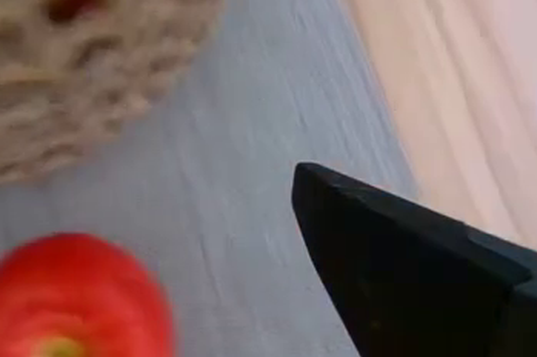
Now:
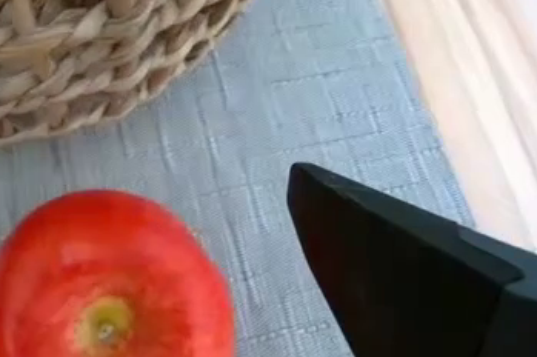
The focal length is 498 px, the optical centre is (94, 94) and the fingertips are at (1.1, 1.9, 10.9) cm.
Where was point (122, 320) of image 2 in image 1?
out of view
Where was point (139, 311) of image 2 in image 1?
[88, 351]
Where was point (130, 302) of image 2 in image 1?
[80, 342]
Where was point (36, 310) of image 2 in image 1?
[5, 342]
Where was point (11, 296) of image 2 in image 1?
out of view
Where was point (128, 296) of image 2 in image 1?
[79, 336]
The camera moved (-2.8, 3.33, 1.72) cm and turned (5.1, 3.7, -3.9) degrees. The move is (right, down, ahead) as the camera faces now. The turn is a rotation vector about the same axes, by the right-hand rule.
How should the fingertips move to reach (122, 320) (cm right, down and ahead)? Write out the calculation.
Same point in image 1: out of view, so can't triangulate
Depth ~ 12.4 cm
Right of the camera = (x - centre x) * depth / focal length = (122 - 94) * 12.4 / 498 = 0.7 cm
Down from the camera = (y - centre y) * depth / focal length = (320 - 94) * 12.4 / 498 = 5.6 cm
Offset = (right, down, depth) - fingertips = (0.7, 5.6, 12.4) - (1.1, 1.9, 10.9) = (-0.4, 3.7, 1.5) cm
Between the fingers? no
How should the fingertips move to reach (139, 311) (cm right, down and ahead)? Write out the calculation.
Same point in image 1: (88, 351)
Lens distortion: small
Corrected for the turn = (88, 351) rotated by (-5.1, -3.7, 3.9) degrees = (35, 409)
Shift in x = 35 - 139 = -104 px
Pixels from centre = 35 - 94 = -59 px
Depth = (focal length * move right - pixels from centre * move ahead) / shift = (498 * (-2.8) - (-59) * 1.72) / (-104) = (-1394.4 - (-101.48)) / (-104) = -1292.92 / (-104) = 12.4 cm
Right of the camera = (x - centre x) * depth / focal length = (139 - 94) * 12.4 / 498 = 1.1 cm
Down from the camera = (y - centre y) * depth / focal length = (311 - 94) * 12.4 / 498 = 5.4 cm
Offset = (right, down, depth) - fingertips = (1.1, 5.4, 12.4) - (1.1, 1.9, 10.9) = (0.0, 3.5, 1.5) cm
Between the fingers? no
